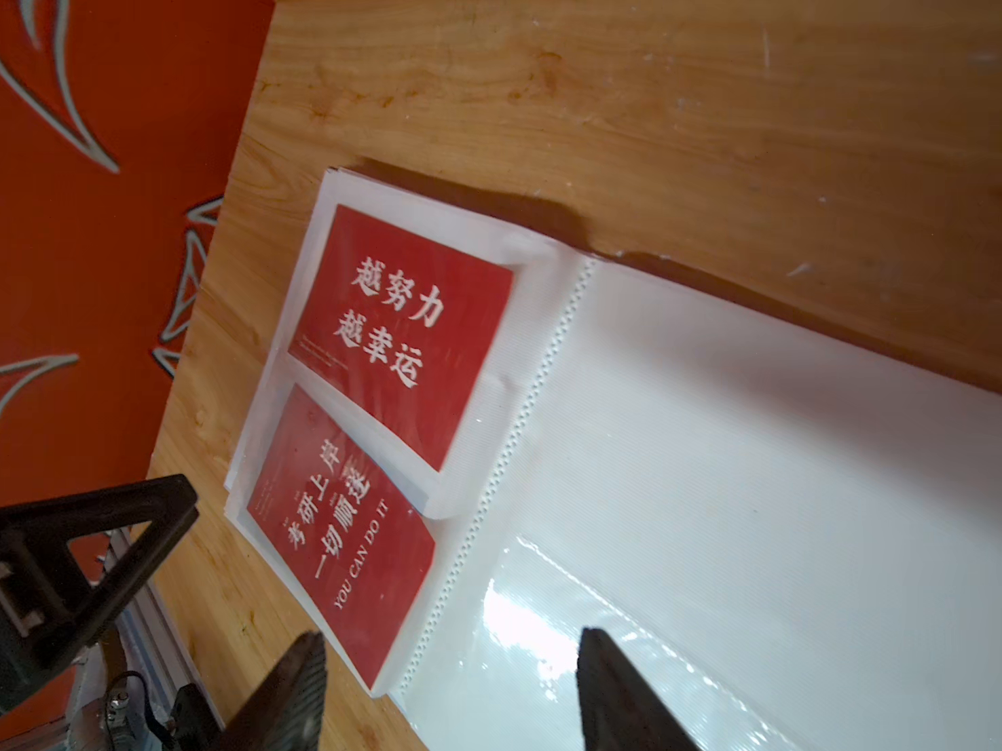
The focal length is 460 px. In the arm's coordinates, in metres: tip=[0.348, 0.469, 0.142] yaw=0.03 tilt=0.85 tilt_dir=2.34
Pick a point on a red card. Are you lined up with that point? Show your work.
Red card: at (406, 303)
Where the gripper would land, going straight down: (626, 565)
Offset right in the image: about -0.108 m
Offset up in the image: about 0.117 m
Image right, in the arm's axes = (cos(yaw), sin(yaw)) = (cos(0.03), sin(0.03)) = (1.000, 0.030)
Image up, in the arm's axes = (-sin(yaw), cos(yaw)) = (-0.030, 1.000)
Move = offset right * image right + offset up * image up = -0.108 * (1.000, 0.030) + 0.117 * (-0.030, 1.000) = (-0.112, 0.114) m
Target = tip + move = (0.348, 0.469) + (-0.112, 0.114) = (0.236, 0.583) m
Length of the move = sqrt((-0.112)^2 + 0.114^2) = 0.160 m
Lined up (within 0.02 m)? 0.160 >= 0.02, so no
